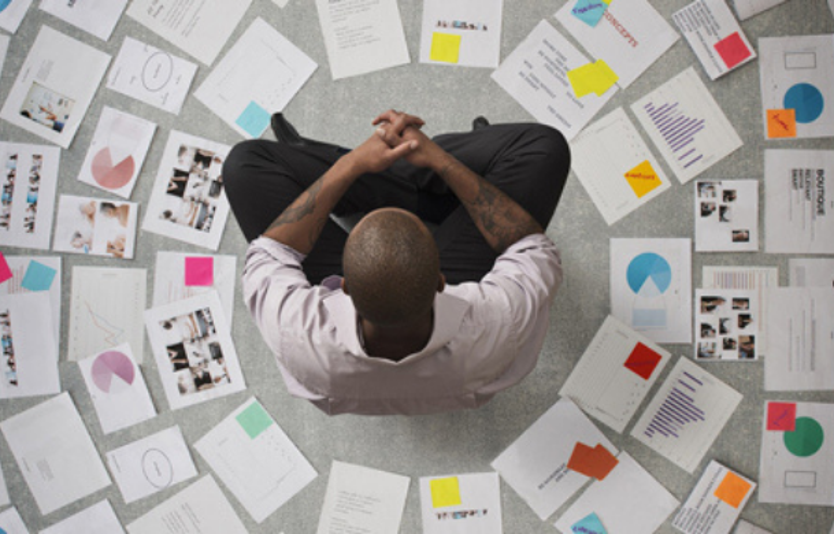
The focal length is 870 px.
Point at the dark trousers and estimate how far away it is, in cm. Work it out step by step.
Pixel: (404, 189)
Opposite edges: (229, 197), (563, 184)
Size in pixels = sqrt((563 - 229)^2 + (197 - 184)^2) = 334 px
Physical size: about 73.5 cm
Depth = focal length * physical size / size in pixels = 870 * 73.5 / 334 = 191.5 cm
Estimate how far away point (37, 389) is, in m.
2.358
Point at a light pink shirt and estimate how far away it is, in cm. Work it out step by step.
Pixel: (426, 377)
Opposite edges: (264, 338), (547, 327)
Size in pixels = sqrt((547 - 264)^2 + (338 - 327)^2) = 283 px
Physical size: about 53.9 cm
Depth = focal length * physical size / size in pixels = 870 * 53.9 / 283 = 165.7 cm
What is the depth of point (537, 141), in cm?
189.2
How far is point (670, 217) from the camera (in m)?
2.283
